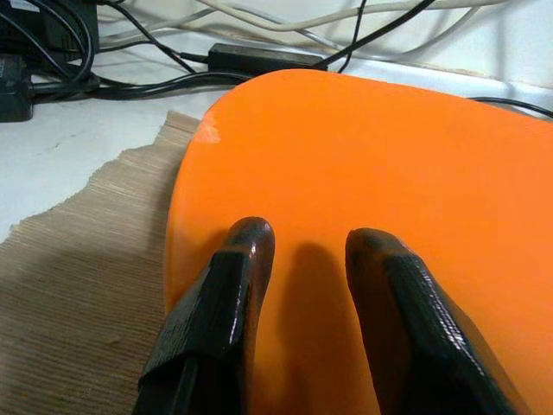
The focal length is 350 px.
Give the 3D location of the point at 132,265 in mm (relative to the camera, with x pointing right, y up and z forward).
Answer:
(-59, -24, 143)

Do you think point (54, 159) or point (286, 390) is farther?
point (54, 159)

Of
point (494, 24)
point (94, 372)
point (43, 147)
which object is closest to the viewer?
point (94, 372)

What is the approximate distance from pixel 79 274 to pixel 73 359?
0.040 metres

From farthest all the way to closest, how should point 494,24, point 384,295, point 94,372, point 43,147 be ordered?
point 494,24
point 43,147
point 94,372
point 384,295

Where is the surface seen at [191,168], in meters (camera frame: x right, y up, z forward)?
(-0.035, 0.016, 0.143)

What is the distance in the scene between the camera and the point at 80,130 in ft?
0.871

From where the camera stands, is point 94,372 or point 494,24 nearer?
point 94,372

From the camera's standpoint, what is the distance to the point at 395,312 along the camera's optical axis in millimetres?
68

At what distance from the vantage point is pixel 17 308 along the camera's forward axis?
0.391ft

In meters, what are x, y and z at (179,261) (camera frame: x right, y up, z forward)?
(-0.030, -0.017, 0.107)

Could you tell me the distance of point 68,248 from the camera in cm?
15.0

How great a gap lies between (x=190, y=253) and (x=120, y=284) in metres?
0.042

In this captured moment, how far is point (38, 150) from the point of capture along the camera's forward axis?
235mm

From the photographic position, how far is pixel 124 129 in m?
0.276

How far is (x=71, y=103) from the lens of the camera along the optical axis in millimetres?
303

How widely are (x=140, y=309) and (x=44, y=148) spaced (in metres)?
0.176

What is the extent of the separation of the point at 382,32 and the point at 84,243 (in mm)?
353

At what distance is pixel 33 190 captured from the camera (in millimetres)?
196

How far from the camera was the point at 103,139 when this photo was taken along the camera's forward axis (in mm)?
259

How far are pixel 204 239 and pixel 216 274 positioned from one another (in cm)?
4.7
